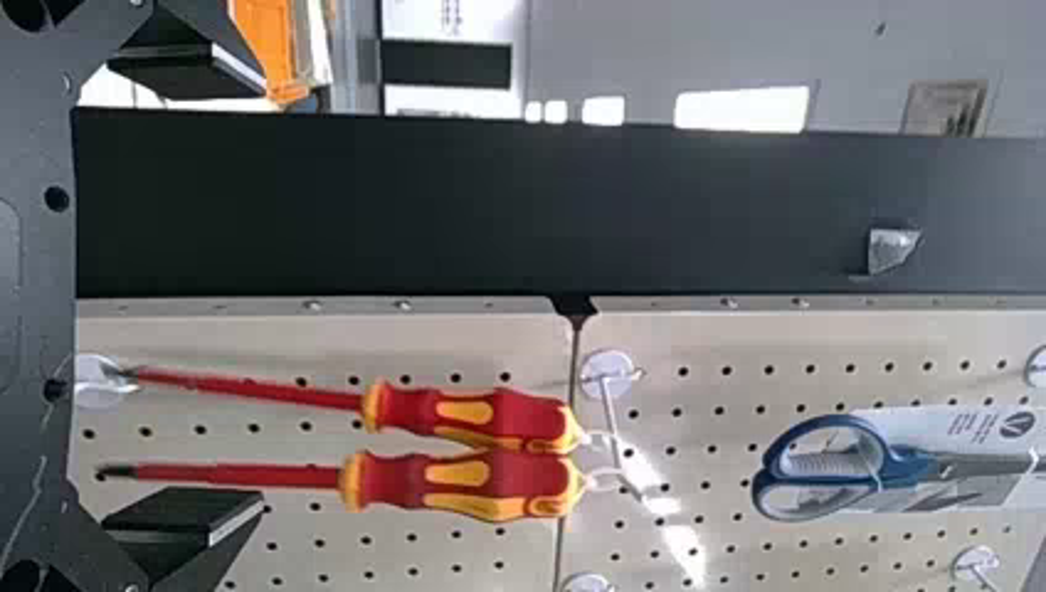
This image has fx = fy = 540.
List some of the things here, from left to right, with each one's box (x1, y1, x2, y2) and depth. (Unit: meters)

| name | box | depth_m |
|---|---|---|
| beige pegboard | [69, 298, 572, 592] | 0.337 |
| white pegboard hook | [74, 353, 138, 409] | 0.281 |
| red yellow screwdriver | [123, 368, 585, 454] | 0.246 |
| orange plastic object | [340, 449, 585, 523] | 0.218 |
| beige pegboard | [560, 296, 1046, 592] | 0.339 |
| white pegboard hook | [580, 350, 644, 503] | 0.320 |
| blue scissors | [752, 414, 942, 523] | 0.260 |
| white pegboard hook | [952, 545, 1002, 592] | 0.424 |

